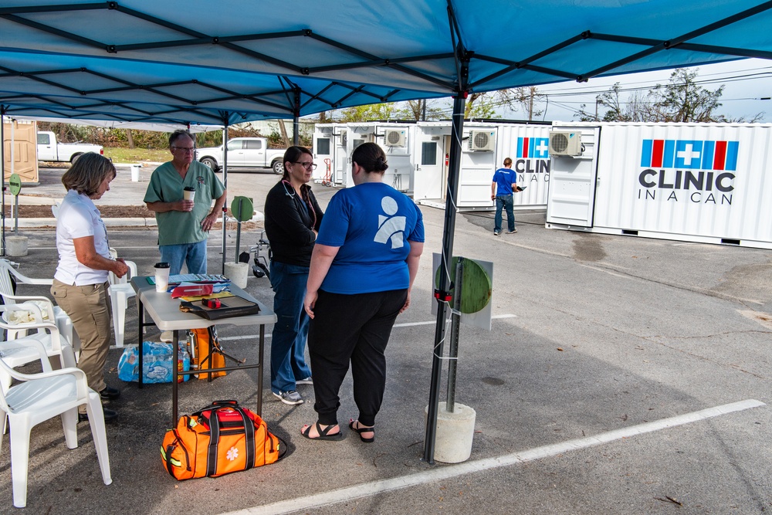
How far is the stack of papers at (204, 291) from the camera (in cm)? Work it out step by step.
Edges: (172, 290), (228, 287)
Actual size ~ 37.0 cm
Size in the image = sqrt((228 - 172)**2 + (290 - 287)**2) = 56 px
Focal length ~ 630 px
Depth = focal length * actual size / size in the image = 630 * 37.0 / 56 = 416.2 cm
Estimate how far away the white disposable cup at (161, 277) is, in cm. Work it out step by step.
Edges: (162, 262), (163, 292)
Actual size ~ 20.7 cm
Size in the image = sqrt((163 - 162)**2 + (292 - 262)**2) = 30 px
Depth = focal length * actual size / size in the image = 630 * 20.7 / 30 = 434.7 cm
